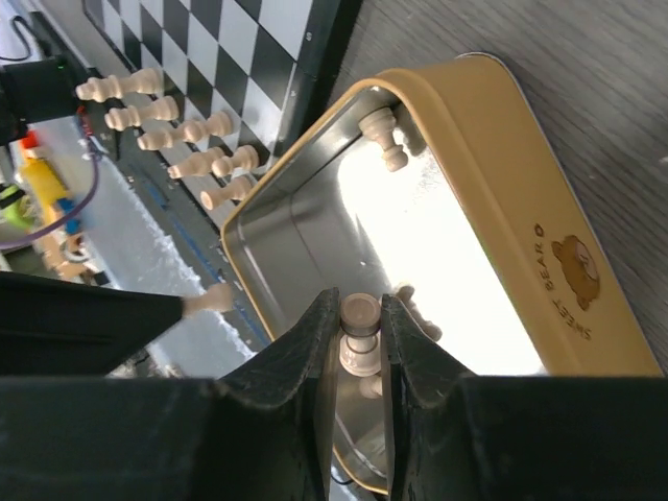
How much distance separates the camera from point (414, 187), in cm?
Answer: Approximately 21.9cm.
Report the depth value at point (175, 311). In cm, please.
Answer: Approximately 23.3cm.
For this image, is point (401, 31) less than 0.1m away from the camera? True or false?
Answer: False.
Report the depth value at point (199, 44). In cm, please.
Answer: Approximately 28.8cm.
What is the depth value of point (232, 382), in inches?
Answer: Approximately 3.0in.
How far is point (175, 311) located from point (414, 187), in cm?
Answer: Approximately 13.5cm.
